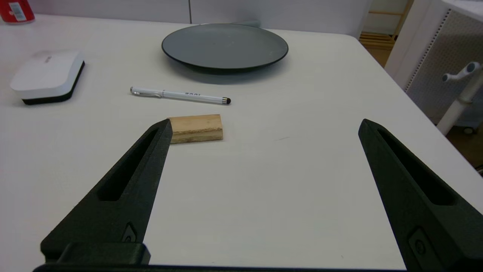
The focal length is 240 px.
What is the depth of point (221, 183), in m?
0.215
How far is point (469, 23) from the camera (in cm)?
103.2
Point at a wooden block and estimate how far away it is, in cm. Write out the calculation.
Location: (200, 127)
Endpoints: (195, 115), (197, 141)
Span in the image = sqrt((197 - 195)^2 + (141 - 115)^2) = 26 px
True span ≈ 2.9 cm
Distance = focal length * true span / span in the image = 240 * 2.9 / 26 = 26.8 cm
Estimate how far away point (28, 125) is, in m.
0.267
